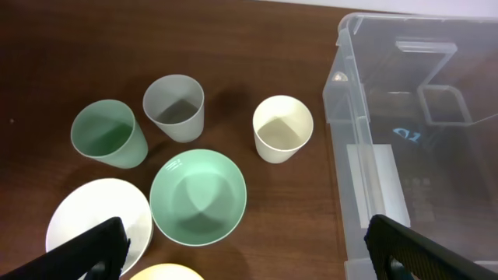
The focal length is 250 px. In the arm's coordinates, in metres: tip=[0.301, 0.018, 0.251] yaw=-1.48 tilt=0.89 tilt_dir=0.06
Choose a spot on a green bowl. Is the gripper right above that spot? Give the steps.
Green bowl: at (199, 196)
Spot straight below the gripper: (242, 248)
Offset right in the image ≈ -0.063 m
Offset up in the image ≈ 0.069 m
Image right, in the arm's axes = (cos(yaw), sin(yaw)) = (cos(-1.48), sin(-1.48)) = (0.091, -0.996)
Image up, in the arm's axes = (-sin(yaw), cos(yaw)) = (0.996, 0.091)
Move = offset right × image right + offset up × image up = -0.063 × (0.091, -0.996) + 0.069 × (0.996, 0.091) = (0.063, 0.069) m
New position = tip + move = (0.301, 0.018) + (0.063, 0.069) = (0.364, 0.087) m
Length of the move = √(0.063² + 0.069²) = 0.093 m
Lined up (within 0.02 m)? 0.093 ≥ 0.02, so no
